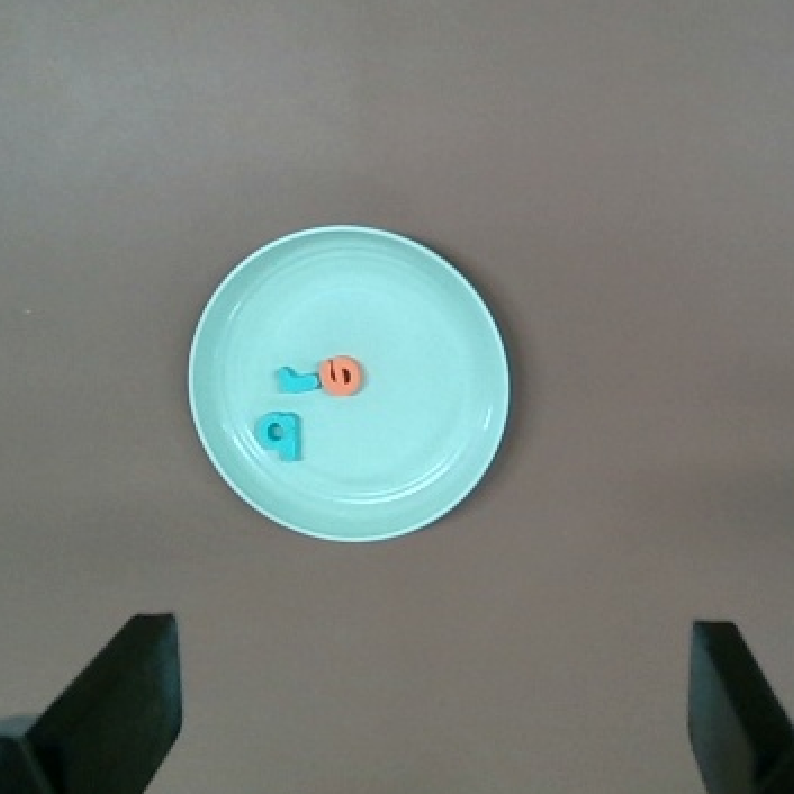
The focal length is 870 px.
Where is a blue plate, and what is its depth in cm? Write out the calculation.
Pixel: (392, 453)
Endpoints: (190, 384), (507, 384)
Apparent span = 507 - 190 = 317 px
Physical span: about 19.7 cm
Depth = focal length * physical span / apparent span = 870 * 19.7 / 317 = 54.1 cm
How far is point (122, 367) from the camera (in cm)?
56.4
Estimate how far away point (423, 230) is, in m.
0.543
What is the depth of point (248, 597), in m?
0.584
